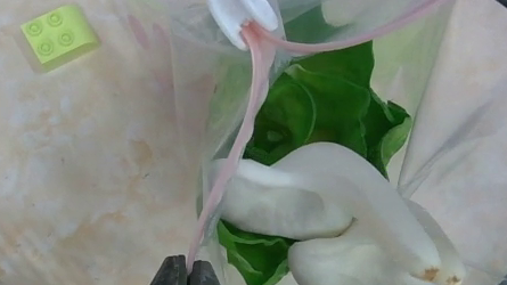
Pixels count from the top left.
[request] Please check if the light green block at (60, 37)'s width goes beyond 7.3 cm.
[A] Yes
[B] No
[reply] [B]
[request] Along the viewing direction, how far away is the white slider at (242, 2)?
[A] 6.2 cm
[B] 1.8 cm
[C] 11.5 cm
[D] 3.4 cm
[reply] [C]
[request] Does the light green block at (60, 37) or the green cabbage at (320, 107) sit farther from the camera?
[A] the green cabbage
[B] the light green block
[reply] [B]
